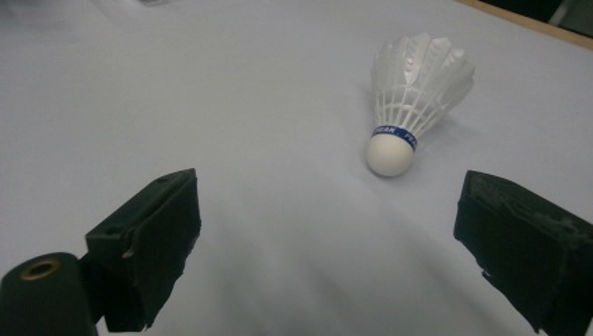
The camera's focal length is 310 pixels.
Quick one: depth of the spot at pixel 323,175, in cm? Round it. Relative to the camera, the spot at pixel 323,175 sits at a depth of 18 centimetres.
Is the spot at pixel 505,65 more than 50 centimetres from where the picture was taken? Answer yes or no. no
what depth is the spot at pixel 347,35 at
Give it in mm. The spot at pixel 347,35 has a depth from the camera of 294 millimetres.
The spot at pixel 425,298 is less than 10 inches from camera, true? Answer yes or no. yes
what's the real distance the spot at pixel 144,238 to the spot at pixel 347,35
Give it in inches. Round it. Between the spot at pixel 144,238 and the spot at pixel 347,35, the distance is 11 inches.
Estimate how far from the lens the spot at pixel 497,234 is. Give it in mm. Measured from the camera, the spot at pixel 497,234 is 72 millimetres away.
